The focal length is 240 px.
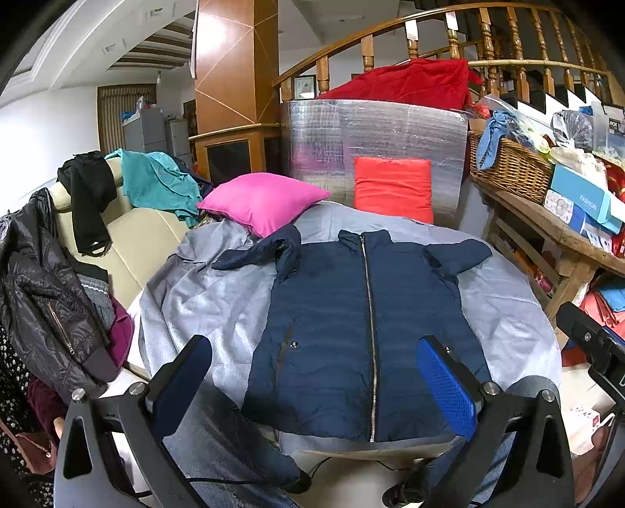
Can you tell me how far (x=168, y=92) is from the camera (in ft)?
10.898

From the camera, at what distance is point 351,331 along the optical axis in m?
0.470

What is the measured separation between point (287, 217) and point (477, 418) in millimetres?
826

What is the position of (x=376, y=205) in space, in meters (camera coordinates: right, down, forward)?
(0.305, -0.295, 1.090)

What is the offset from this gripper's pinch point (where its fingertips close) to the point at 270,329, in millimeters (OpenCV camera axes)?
(-87, 94, 352)

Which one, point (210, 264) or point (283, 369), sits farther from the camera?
point (210, 264)

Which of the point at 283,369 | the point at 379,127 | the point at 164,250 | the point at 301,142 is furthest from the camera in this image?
the point at 301,142

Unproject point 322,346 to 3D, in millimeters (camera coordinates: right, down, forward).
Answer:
(19, 150, 440)

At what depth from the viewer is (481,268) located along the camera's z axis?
2.224 feet

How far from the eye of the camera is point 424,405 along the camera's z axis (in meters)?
0.326

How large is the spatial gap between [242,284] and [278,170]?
35.05 inches

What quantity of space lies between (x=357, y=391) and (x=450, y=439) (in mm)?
248

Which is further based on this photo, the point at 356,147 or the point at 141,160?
the point at 356,147

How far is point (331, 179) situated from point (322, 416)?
120.9 cm

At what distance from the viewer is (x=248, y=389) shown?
1.242ft

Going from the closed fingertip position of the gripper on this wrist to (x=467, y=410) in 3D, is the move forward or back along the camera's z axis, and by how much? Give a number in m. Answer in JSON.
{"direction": "back", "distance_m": 0.072}

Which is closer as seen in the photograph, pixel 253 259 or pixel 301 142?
pixel 253 259

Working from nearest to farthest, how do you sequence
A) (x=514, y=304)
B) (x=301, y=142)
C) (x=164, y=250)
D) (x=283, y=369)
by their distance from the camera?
(x=283, y=369) → (x=514, y=304) → (x=164, y=250) → (x=301, y=142)

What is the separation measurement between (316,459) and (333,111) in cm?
149.1

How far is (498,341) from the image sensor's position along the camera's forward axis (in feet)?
1.341

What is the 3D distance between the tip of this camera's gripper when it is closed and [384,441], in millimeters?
322

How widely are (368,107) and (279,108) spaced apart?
1.690 ft

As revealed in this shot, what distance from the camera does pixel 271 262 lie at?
0.723 meters

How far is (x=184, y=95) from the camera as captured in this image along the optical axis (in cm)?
355.8

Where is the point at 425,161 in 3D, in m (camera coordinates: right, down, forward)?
(0.592, -0.551, 1.070)

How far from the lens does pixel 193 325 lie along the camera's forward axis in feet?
1.700

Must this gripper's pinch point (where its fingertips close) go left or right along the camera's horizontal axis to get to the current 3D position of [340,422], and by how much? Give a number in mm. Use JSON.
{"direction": "right", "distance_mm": 46}
